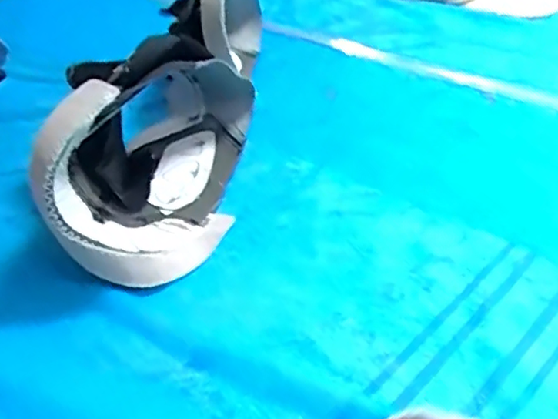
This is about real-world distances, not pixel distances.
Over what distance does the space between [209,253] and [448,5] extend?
2.493 feet

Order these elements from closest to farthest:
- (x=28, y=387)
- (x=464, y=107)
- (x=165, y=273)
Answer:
1. (x=28, y=387)
2. (x=165, y=273)
3. (x=464, y=107)

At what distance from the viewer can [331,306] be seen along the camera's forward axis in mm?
468

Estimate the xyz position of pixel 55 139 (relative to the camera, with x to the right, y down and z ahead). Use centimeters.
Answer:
(-16.5, -5.2, 44.7)

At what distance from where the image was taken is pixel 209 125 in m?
0.659

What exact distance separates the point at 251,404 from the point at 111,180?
0.776 feet

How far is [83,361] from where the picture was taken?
42.2cm

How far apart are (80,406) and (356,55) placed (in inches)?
25.68

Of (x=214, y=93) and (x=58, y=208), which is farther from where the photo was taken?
(x=214, y=93)

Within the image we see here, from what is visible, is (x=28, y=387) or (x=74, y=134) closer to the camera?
(x=28, y=387)

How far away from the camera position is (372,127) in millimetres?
697

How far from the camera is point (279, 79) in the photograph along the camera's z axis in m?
0.806

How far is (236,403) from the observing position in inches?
15.30

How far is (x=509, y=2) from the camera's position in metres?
1.056

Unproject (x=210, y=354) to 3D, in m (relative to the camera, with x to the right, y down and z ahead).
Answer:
(-0.047, 0.100, 0.421)

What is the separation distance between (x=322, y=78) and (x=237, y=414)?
529 mm

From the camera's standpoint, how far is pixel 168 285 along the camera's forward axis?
1.590 feet

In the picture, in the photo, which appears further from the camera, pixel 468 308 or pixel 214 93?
pixel 214 93

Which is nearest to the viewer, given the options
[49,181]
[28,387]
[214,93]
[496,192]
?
[28,387]

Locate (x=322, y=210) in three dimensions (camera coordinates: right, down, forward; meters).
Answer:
(0.039, 0.001, 0.563)

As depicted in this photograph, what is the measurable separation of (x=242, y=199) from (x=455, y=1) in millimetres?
691

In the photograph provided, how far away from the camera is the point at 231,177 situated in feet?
2.001

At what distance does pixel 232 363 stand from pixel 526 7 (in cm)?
89.0
